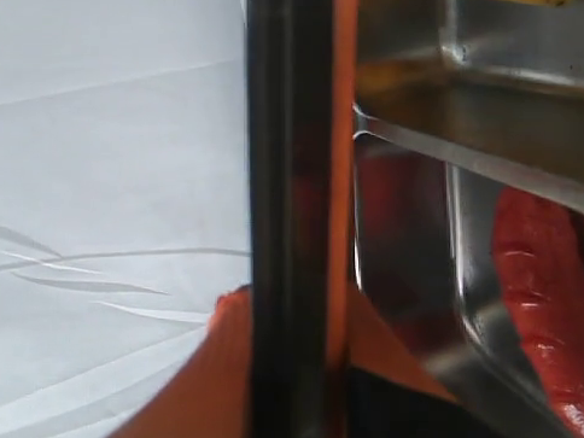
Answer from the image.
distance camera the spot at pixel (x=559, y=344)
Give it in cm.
18.8 centimeters
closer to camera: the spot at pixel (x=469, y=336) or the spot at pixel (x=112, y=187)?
the spot at pixel (x=469, y=336)
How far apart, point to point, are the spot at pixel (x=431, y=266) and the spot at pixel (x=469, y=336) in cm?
3.6 centimeters
